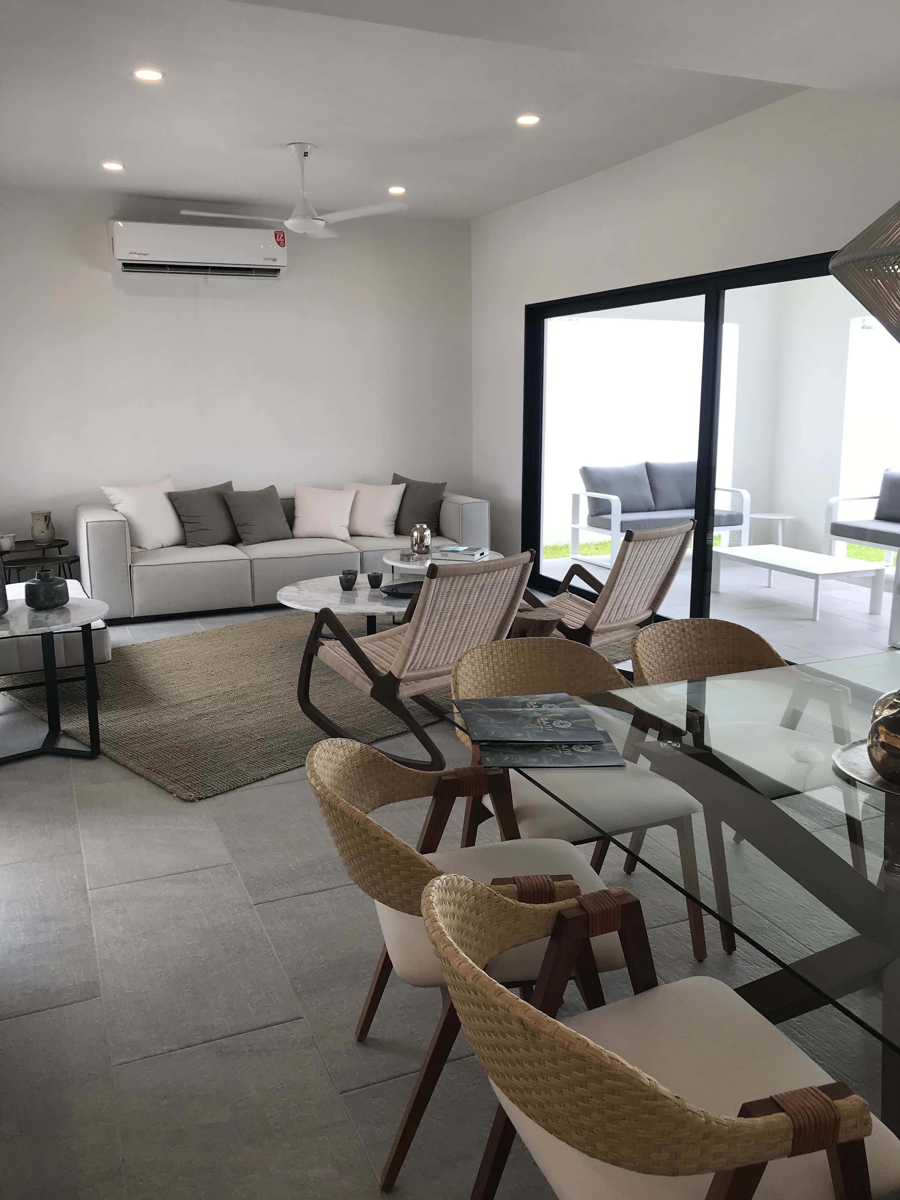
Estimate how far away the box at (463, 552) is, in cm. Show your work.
Edge pixels: (435, 550), (488, 555)
Physical span ≈ 35.7 cm
Span in the image = √((488 - 435)² + (555 - 550)²) = 53 px
Focal length ≈ 970 px
Depth = focal length · physical span / span in the image = 970 · 35.7 / 53 = 653.4 cm
